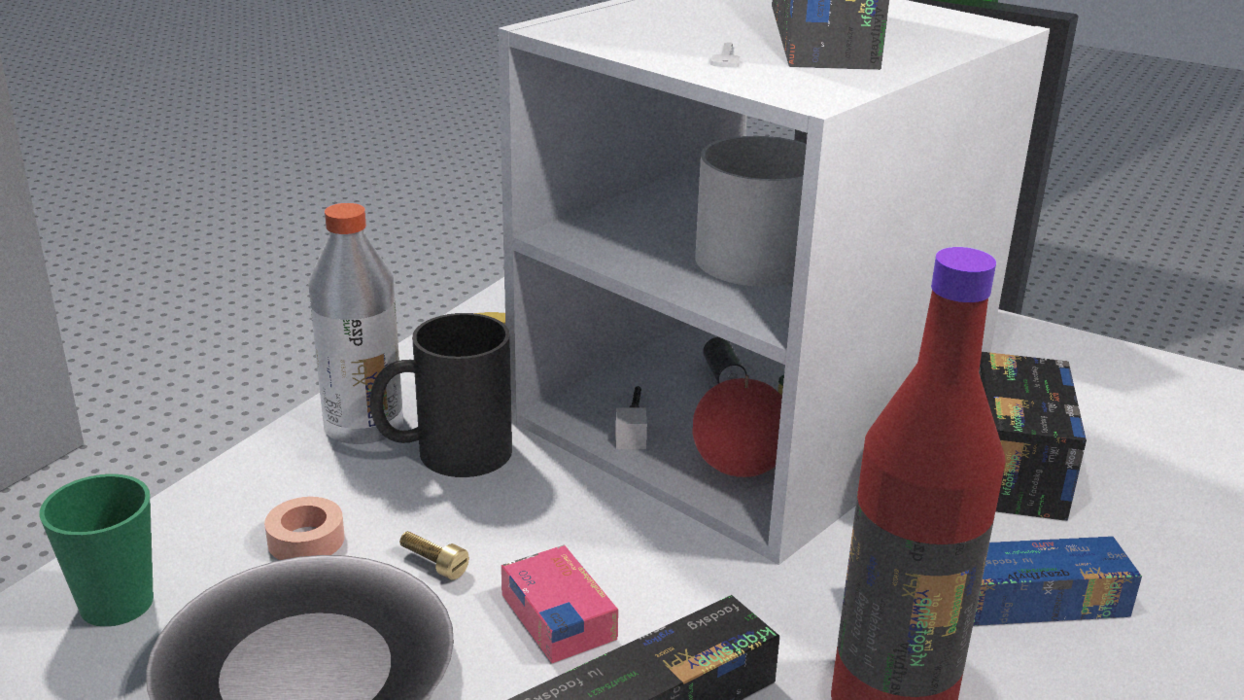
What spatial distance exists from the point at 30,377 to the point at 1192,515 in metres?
1.98

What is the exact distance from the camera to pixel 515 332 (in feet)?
3.36

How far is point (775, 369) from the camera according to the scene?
113.4cm

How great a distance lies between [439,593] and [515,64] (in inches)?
14.88

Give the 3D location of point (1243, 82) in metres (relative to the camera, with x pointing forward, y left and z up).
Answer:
(4.685, -2.273, 0.979)

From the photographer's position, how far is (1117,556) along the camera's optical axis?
868 mm

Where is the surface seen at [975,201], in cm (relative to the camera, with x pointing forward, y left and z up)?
(95.0, -26.2, 11.0)

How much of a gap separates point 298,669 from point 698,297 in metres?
0.36

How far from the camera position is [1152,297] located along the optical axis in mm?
3089

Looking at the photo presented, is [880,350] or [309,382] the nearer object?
[880,350]

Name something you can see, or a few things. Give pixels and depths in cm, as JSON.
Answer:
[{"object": "mug", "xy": [749, 209], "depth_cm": 89.1}, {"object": "box", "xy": [1035, 433], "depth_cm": 93.4}]

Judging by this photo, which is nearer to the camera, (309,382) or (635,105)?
(635,105)

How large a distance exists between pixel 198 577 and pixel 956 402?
0.53 metres

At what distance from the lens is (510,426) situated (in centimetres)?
101.2

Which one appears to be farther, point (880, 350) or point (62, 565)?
point (880, 350)

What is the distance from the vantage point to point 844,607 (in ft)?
2.49

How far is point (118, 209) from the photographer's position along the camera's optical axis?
342.4cm

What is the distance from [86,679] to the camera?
0.80 meters
